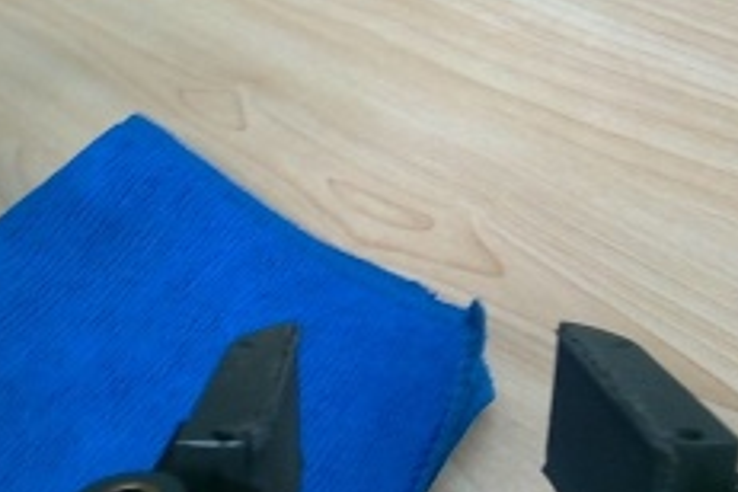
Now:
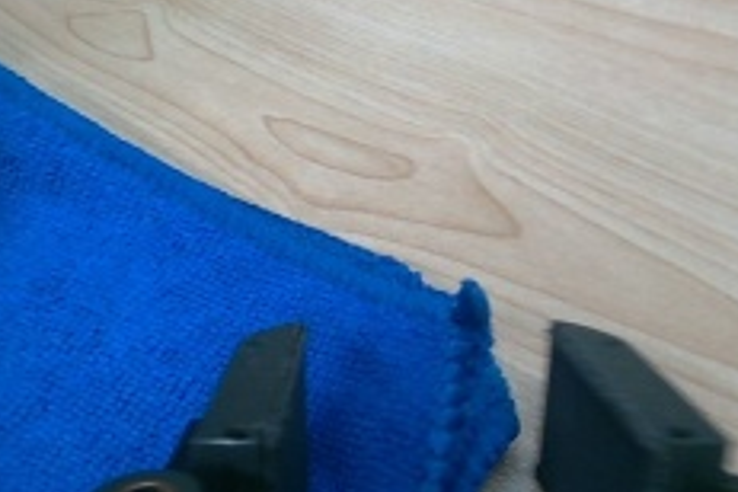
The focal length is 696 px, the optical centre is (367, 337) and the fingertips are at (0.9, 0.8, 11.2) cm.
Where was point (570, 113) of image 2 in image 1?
[542, 193]
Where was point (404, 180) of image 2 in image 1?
[425, 231]
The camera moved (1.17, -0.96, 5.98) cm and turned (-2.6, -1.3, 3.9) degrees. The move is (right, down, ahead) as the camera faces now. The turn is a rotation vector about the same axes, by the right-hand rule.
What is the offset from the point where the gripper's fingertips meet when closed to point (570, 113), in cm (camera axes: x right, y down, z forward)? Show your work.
Same point in image 1: (542, 193)
Lens distortion: small
Corrected for the turn = (542, 193) rotated by (2.6, 1.3, -3.9) degrees = (549, 146)
Disparity in y = 146 − 113 = 33 px
Pixels from centre = 146 − 337 = -191 px
Depth = (focal length × move down − pixels from centre × move ahead) / disparity = (696 × (-0.96) − (-191) × 5.98) / 33 = (-668.16 − (-1142.18)) / 33 = 474.02 / 33 = 14.4 cm
Right of the camera = (x − centre x) × depth / focal length = (570 − 367) × 14.4 / 696 = 4.2 cm
Down from the camera = (y − centre y) × depth / focal length = (113 − 337) × 14.4 / 696 = -4.6 cm
Offset = (right, down, depth) − fingertips = (4.2, -4.6, 14.4) − (0.9, 0.8, 11.2) = (3.3, -5.4, 3.2) cm
Is that point where the fingertips would close? no
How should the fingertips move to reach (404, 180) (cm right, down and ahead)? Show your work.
Same point in image 1: (425, 231)
Lens distortion: small
Corrected for the turn = (425, 231) rotated by (2.6, 1.3, -3.9) degrees = (433, 194)
Disparity in x = 433 − 404 = 29 px
Pixels from centre = 433 − 367 = 66 px
Depth = (focal length × move right − pixels from centre × move ahead) / disparity = (696 × 1.17 − 66 × 5.98) / 29 = (814.32 − 394.68) / 29 = 419.64 / 29 = 14.5 cm
Right of the camera = (x − centre x) × depth / focal length = (404 − 367) × 14.5 / 696 = 0.8 cm
Down from the camera = (y − centre y) × depth / focal length = (180 − 337) × 14.5 / 696 = -3.3 cm
Offset = (right, down, depth) − fingertips = (0.8, -3.3, 14.5) − (0.9, 0.8, 11.2) = (-0.1, -4.1, 3.3) cm
Is that point where the fingertips would close? no
